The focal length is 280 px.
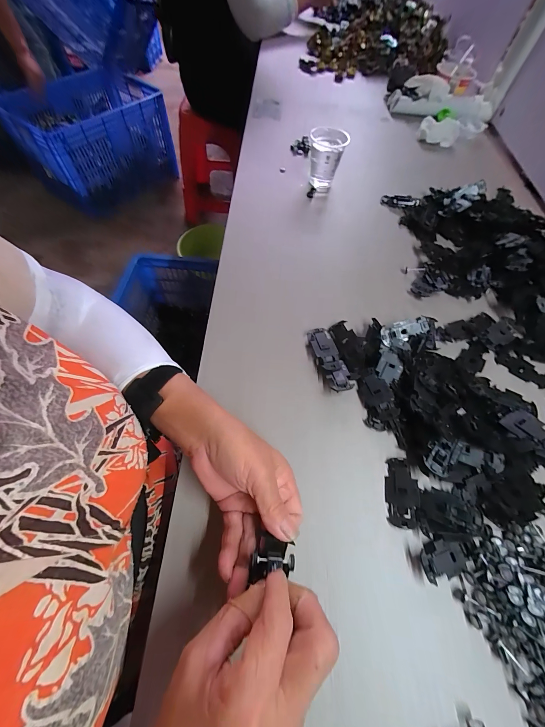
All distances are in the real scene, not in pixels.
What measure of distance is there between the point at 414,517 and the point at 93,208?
1811 millimetres

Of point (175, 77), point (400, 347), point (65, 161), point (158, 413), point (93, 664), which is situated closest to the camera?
point (93, 664)

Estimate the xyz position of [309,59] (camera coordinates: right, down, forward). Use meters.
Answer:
(0.102, -0.839, 0.761)

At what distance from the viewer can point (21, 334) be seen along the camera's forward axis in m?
0.188

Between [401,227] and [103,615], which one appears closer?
[103,615]

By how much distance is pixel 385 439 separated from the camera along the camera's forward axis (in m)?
0.308

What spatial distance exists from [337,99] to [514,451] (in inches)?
32.38

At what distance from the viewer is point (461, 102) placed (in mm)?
679

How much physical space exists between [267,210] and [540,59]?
0.664 metres

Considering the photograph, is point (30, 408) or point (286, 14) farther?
point (286, 14)

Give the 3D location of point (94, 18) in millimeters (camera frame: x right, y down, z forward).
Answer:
(-882, -1704, 1364)

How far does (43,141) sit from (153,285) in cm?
93.3

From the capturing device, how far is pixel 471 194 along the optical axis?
0.464 meters

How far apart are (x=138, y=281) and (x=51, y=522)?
0.908m

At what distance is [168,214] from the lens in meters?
1.587

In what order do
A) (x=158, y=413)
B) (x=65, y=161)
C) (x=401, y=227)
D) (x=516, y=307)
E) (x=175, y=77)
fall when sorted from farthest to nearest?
(x=175, y=77) > (x=65, y=161) > (x=401, y=227) > (x=516, y=307) > (x=158, y=413)

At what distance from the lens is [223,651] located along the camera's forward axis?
0.528ft

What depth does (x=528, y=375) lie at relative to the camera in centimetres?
35.9

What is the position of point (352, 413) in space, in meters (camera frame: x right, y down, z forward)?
(0.093, 0.058, 0.319)

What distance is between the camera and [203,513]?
0.265 m

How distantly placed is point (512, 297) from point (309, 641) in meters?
0.457

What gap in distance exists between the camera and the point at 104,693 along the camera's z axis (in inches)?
6.43

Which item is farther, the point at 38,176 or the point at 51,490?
the point at 38,176
